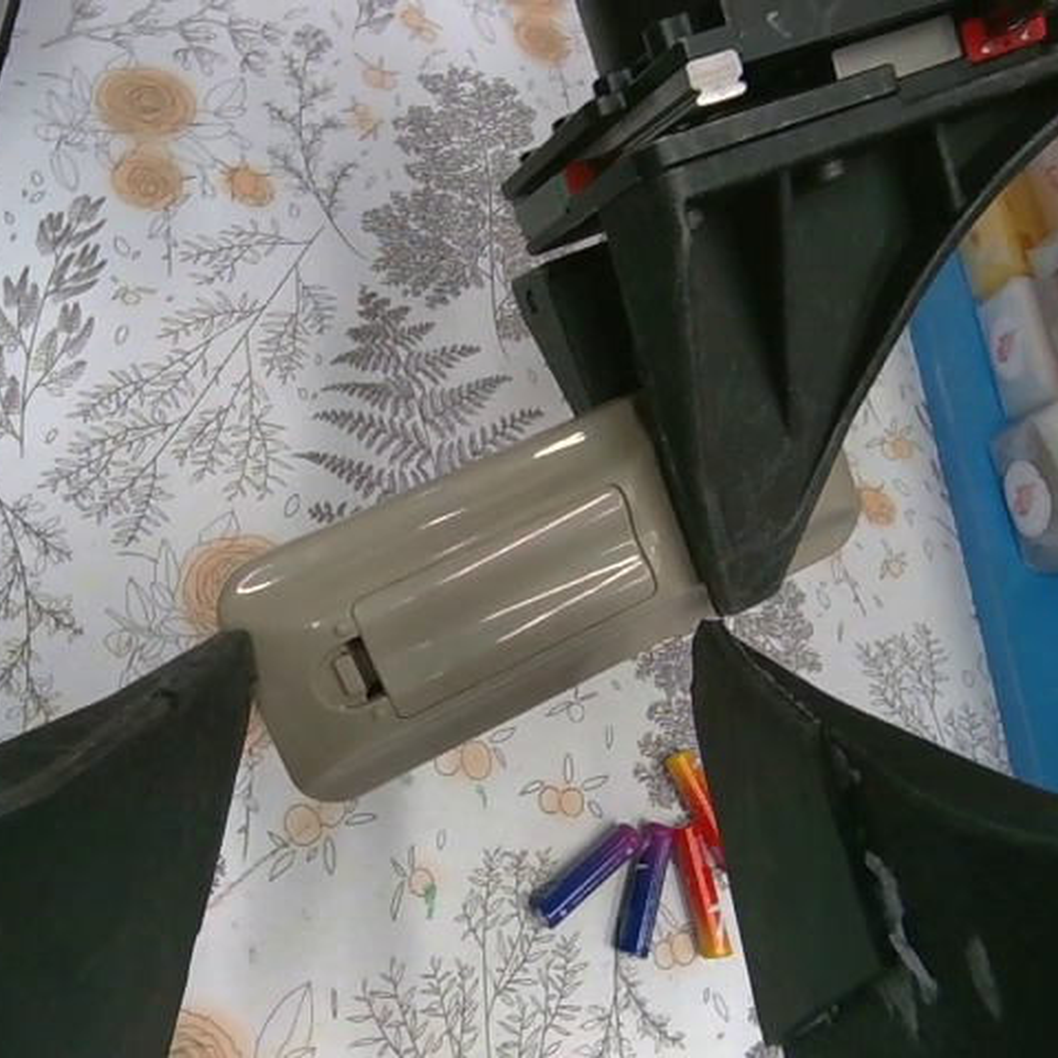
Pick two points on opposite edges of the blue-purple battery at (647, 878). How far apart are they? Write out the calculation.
Actual span ≈ 4.1 cm
Endpoints: (630, 953), (659, 826)
Span in pixels = √((659 - 630)² + (953 - 826)²) = 130 px
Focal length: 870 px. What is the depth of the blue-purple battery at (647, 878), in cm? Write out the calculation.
Depth = focal length · actual span / span in pixels = 870 · 4.1 / 130 = 27.4 cm
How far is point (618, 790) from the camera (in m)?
0.306
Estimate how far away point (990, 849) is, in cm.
6.3
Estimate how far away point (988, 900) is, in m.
0.063
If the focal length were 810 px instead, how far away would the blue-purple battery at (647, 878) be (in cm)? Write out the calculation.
Depth = focal length · actual span / span in pixels = 810 · 4.1 / 130 = 25.5 cm
